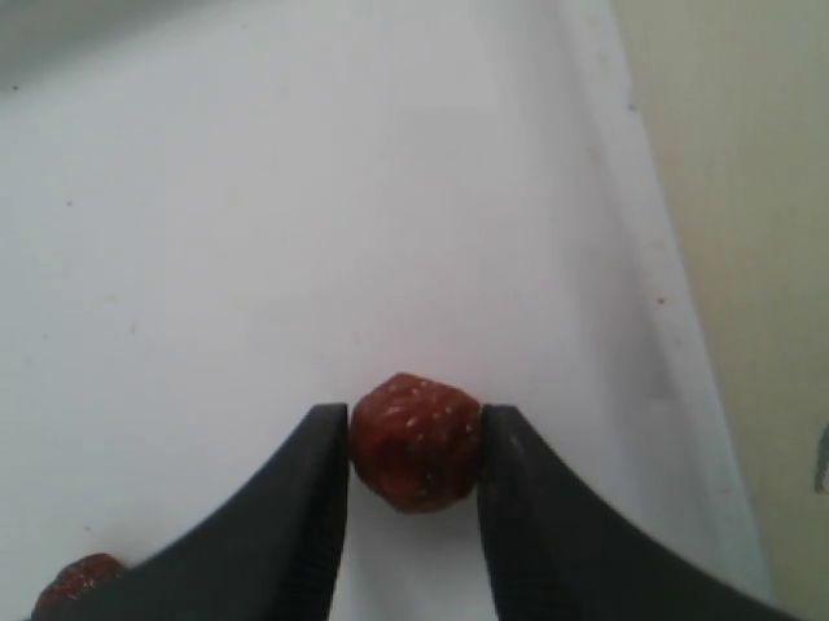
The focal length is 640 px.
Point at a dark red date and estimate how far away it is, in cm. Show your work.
Location: (417, 440)
Edges: (411, 513), (418, 376)
Span in pixels = √((418 − 411)² + (513 − 376)²) = 137 px
Physical span ≈ 2.5 cm
Depth = focal length × physical span / span in pixels = 640 × 2.5 / 137 = 11.7 cm
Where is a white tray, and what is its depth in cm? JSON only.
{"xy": [259, 193], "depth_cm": 12.8}
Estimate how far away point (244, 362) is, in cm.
13.6
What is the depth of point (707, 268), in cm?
11.8
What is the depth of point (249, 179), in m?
0.127
